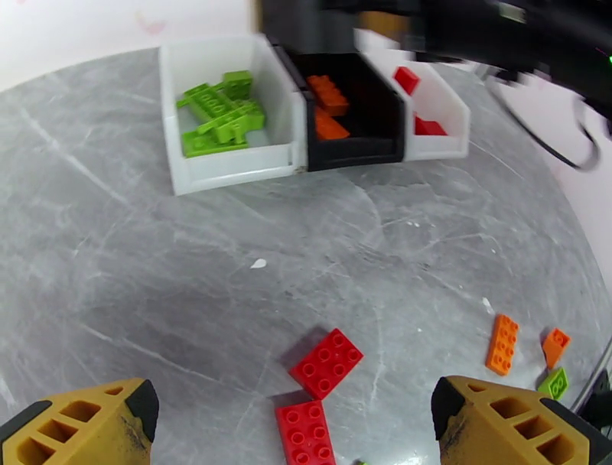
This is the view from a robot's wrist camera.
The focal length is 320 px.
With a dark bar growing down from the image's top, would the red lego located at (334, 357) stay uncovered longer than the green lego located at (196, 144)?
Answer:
yes
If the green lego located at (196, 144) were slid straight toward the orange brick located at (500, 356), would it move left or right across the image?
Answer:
right
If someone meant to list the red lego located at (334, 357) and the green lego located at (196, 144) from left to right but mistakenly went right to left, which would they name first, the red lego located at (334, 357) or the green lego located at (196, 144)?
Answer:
the red lego
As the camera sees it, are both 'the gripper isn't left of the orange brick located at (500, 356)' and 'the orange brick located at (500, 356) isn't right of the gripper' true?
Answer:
no
